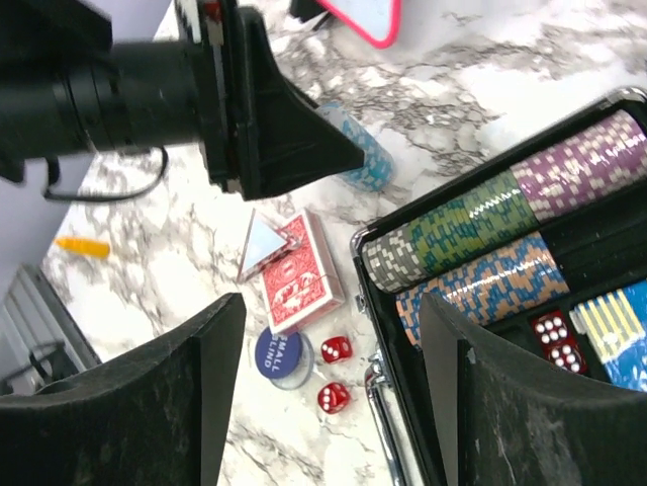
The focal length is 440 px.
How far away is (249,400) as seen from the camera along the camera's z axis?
0.392 meters

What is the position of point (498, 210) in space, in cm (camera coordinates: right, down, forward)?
(10.5, -2.0, 25.5)

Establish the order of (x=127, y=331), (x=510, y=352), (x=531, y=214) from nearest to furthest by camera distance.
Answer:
(x=510, y=352), (x=531, y=214), (x=127, y=331)

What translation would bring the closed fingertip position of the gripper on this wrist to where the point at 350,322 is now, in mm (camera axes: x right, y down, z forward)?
(18, 44, 202)

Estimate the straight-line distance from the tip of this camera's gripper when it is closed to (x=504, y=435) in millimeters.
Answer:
85

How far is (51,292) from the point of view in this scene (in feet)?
2.076

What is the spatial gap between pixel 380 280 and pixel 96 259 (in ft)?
1.439

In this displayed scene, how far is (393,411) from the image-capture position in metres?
0.315

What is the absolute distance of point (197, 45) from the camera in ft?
0.673

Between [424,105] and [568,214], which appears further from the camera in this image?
[424,105]

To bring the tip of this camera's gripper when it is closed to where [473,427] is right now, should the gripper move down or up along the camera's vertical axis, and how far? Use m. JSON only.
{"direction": "down", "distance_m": 0.017}

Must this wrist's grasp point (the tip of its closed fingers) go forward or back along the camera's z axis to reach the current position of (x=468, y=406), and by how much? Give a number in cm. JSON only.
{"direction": "back", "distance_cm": 6.0}

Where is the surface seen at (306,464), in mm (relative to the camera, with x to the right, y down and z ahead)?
(-13, 175, 347)

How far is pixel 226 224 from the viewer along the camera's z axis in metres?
0.456

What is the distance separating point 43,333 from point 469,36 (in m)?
0.636

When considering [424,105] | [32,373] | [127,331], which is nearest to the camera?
[424,105]

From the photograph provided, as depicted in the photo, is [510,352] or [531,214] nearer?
[510,352]

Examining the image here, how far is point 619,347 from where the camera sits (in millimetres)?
222

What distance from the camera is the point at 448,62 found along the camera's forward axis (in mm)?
349

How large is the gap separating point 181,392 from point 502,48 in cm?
33.7

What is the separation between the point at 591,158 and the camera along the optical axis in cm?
23.2

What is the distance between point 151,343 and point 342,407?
256 millimetres

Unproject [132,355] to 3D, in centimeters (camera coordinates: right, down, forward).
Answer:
(-4.0, 2.4, 9.4)

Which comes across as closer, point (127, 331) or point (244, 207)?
point (244, 207)

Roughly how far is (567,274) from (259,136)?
0.200 meters

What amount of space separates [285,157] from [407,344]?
0.470 feet

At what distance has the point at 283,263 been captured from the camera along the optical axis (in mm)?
373
